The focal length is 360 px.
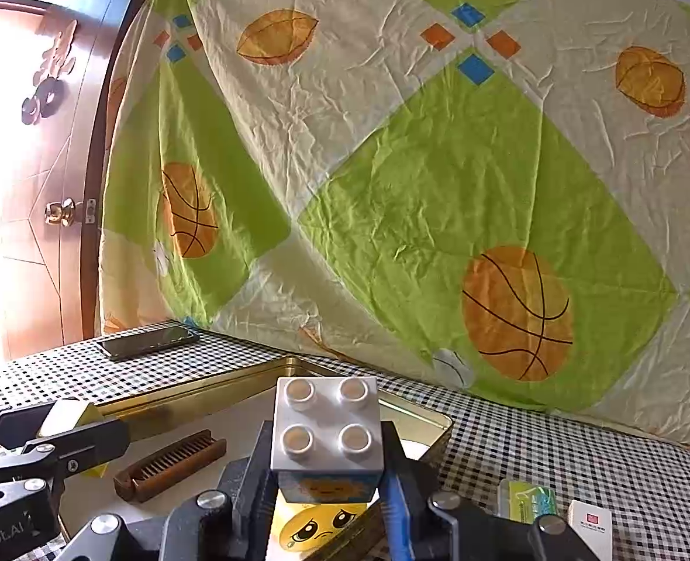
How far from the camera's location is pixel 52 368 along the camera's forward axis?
13.56 inches

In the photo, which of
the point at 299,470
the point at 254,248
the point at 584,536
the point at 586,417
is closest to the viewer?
the point at 299,470

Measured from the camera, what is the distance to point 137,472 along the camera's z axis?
18.9 cm

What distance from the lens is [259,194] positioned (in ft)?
1.719

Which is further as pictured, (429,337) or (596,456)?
(429,337)

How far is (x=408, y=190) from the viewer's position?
1.429 feet

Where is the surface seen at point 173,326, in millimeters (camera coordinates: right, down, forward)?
(-295, 73, 569)

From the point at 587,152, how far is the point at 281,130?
41.2 cm

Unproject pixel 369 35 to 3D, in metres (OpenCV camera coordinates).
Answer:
(0.039, -0.357, 0.432)

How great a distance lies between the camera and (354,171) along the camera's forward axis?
0.456m

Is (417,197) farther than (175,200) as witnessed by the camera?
No

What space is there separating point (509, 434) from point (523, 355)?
100mm

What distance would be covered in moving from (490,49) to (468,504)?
0.512 m

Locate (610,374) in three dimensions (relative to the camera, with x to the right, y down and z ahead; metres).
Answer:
(0.344, 0.103, 0.359)

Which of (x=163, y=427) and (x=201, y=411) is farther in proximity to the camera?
(x=201, y=411)

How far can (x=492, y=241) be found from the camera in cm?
40.6

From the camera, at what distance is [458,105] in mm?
406

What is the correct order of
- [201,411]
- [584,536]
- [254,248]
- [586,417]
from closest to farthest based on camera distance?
[584,536], [201,411], [586,417], [254,248]

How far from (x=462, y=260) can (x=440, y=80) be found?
9.47 inches

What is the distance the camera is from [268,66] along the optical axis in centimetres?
48.1

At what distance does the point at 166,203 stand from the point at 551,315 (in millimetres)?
608

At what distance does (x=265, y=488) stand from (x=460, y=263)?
38.6cm

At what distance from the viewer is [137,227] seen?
612mm
